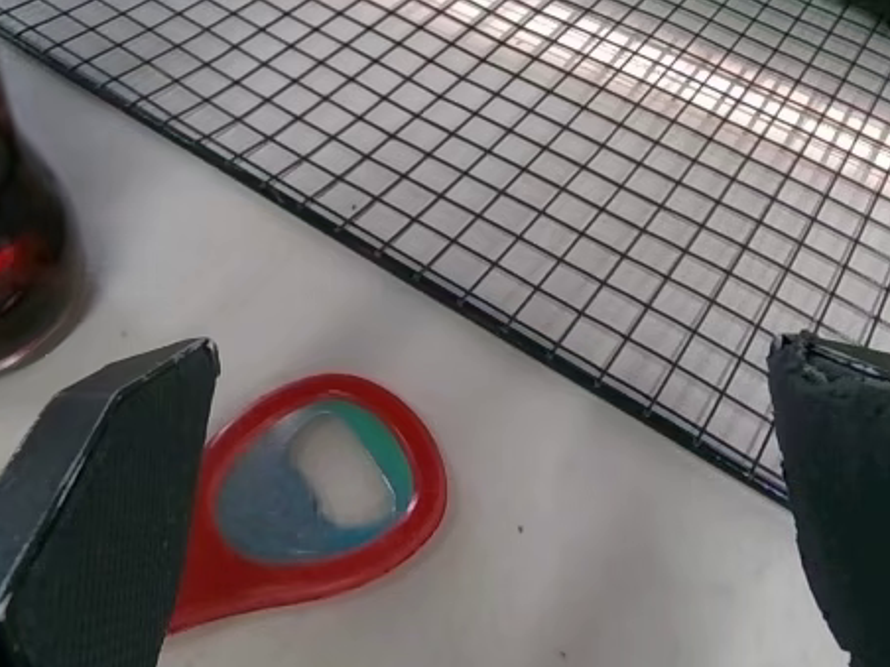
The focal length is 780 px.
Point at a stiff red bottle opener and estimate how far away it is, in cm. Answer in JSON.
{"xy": [262, 547], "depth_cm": 15.0}
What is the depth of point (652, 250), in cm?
21.6
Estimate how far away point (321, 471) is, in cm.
16.3
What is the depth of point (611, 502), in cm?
16.6
